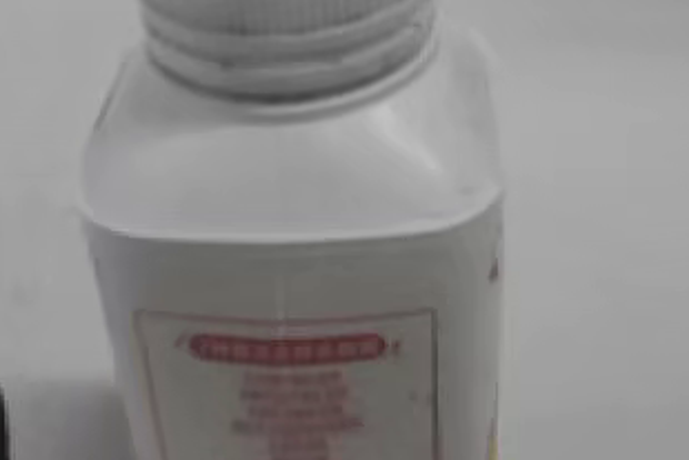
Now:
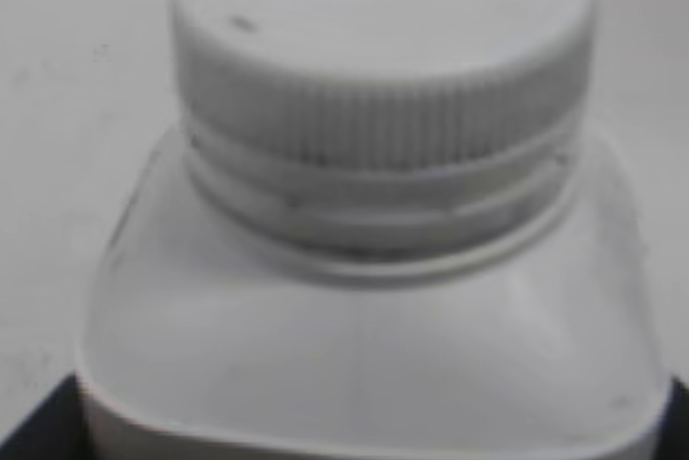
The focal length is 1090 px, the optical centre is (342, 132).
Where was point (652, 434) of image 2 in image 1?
[491, 212]
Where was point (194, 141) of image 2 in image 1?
[152, 31]
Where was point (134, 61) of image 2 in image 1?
[96, 32]
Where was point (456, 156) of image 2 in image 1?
[338, 22]
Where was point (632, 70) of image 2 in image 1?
[541, 12]
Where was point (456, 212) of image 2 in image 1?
[341, 63]
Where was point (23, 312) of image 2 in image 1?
[15, 245]
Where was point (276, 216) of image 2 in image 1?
[215, 77]
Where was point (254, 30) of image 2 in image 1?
out of view
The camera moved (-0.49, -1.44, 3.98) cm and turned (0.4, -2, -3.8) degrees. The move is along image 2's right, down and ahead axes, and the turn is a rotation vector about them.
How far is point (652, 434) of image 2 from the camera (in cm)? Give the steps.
Same point in image 1: (491, 212)
Lens distortion: small
Corrected for the turn = (491, 212) rotated by (-0.4, 2, 3.8) degrees = (524, 231)
Disparity in y = 231 - 434 = -203 px
Pixels from centre = 231 - 132 = 99 px
Depth = (focal length · move down - pixels from centre · move ahead) / disparity = (1090 · (-1.44) - 99 · 3.98) / (-203) = (-1569.6 - 394.02) / (-203) = -1963.62 / (-203) = 9.7 cm
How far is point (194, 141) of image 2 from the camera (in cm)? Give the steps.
Same point in image 1: (152, 31)
Lens distortion: small
Corrected for the turn = (152, 31) rotated by (-0.4, 2, 3.8) degrees = (198, 28)
Disparity in y = 28 - 141 = -113 px
Pixels from centre = 28 - 132 = -104 px
Depth = (focal length · move down - pixels from centre · move ahead) / disparity = (1090 · (-1.44) - (-104) · 3.98) / (-113) = (-1569.6 - (-413.92)) / (-113) = -1155.68 / (-113) = 10.2 cm
